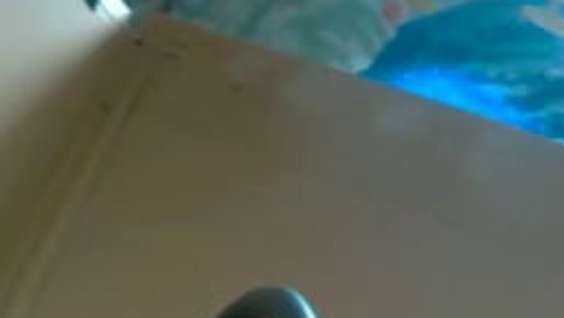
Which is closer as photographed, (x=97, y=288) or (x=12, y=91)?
(x=12, y=91)

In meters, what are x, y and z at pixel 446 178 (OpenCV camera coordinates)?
(0.200, 0.026, 0.879)

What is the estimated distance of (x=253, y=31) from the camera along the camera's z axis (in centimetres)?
327.8

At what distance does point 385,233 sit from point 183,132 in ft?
1.010

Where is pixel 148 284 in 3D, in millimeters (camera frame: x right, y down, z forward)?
(-175, 163, 910)

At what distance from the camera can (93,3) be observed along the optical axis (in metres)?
0.952

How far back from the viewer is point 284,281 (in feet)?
2.865

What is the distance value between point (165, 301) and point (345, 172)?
0.927ft

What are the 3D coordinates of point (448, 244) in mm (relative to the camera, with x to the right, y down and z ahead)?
(198, 103, 847)

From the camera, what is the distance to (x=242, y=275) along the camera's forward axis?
0.888 metres

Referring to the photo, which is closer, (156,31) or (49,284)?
(49,284)

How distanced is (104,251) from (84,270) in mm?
38

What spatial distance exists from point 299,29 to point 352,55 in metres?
0.286

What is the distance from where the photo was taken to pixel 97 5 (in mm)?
964

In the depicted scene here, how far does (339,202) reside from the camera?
89.5 centimetres

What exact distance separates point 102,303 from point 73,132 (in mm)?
241

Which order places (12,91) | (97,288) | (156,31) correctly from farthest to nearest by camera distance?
1. (156,31)
2. (97,288)
3. (12,91)

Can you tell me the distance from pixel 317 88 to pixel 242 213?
193 mm

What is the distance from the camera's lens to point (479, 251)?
836mm

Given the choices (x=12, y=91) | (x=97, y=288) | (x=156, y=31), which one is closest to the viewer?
(x=12, y=91)

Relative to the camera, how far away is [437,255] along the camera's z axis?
84.6cm

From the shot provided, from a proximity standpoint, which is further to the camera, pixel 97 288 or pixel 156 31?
pixel 156 31

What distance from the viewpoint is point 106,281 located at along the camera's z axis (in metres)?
0.925
